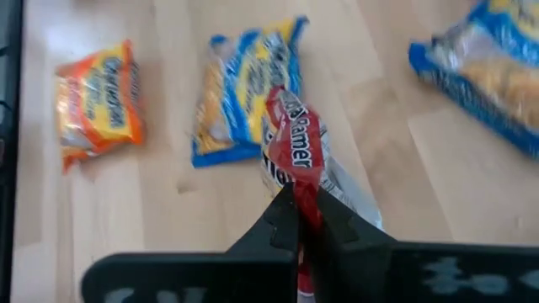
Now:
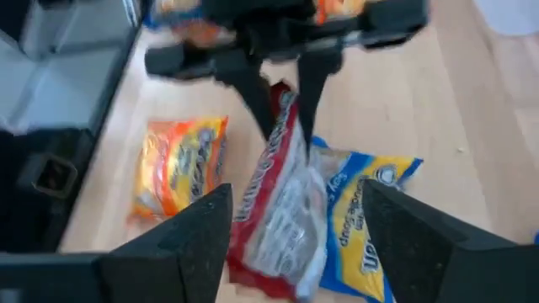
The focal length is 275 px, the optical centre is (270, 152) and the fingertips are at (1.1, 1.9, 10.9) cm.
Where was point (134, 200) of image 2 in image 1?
[61, 144]
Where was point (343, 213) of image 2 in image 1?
[243, 86]
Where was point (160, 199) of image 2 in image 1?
[83, 132]
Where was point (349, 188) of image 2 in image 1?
[244, 61]
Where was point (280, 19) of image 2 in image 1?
out of view
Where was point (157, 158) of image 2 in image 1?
[69, 97]
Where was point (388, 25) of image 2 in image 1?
out of view
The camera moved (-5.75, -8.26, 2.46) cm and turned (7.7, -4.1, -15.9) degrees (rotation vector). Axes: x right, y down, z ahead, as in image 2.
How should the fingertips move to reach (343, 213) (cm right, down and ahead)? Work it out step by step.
Same point in image 1: (243, 86)
Lens distortion: small
Without the rotation = (243, 86) rotated by (-7.7, 4.1, 15.9) degrees = (277, 122)
Parallax in y = 122 - 213 = -91 px
Pixels from centre = 122 - 152 = -30 px
Depth = (focal length * move down - pixels from centre * move ahead) / parallax = (275 * (-8.26) - (-30) * 2.46) / (-91) = (-2271.5 - (-73.8)) / (-91) = -2197.7 / (-91) = 24.2 cm
Right of the camera = (x - centre x) * depth / focal length = (343 - 270) * 24.2 / 275 = 6.4 cm
Down from the camera = (y - centre y) * depth / focal length = (213 - 152) * 24.2 / 275 = 5.4 cm
From the fingertips = (right, down, depth) - fingertips = (6.4, 5.4, 24.2) - (1.1, 1.9, 10.9) = (5.3, 3.5, 13.3) cm
Between the fingers? no
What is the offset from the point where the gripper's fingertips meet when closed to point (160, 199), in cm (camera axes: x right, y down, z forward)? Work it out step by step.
Same point in image 1: (83, 132)
Lens distortion: small
Without the rotation = (83, 132) rotated by (-7.7, 4.1, 15.9) degrees = (119, 124)
Parallax in y = 124 - 199 = -75 px
Pixels from centre = 124 - 152 = -28 px
Depth = (focal length * move down - pixels from centre * move ahead) / parallax = (275 * (-8.26) - (-28) * 2.46) / (-75) = (-2271.5 - (-68.88)) / (-75) = -2202.62 / (-75) = 29.4 cm
Right of the camera = (x - centre x) * depth / focal length = (160 - 270) * 29.4 / 275 = -11.8 cm
Down from the camera = (y - centre y) * depth / focal length = (199 - 152) * 29.4 / 275 = 5.0 cm
From the fingertips = (right, down, depth) - fingertips = (-11.8, 5.0, 29.4) - (1.1, 1.9, 10.9) = (-12.9, 3.1, 18.5) cm
Between the fingers? no
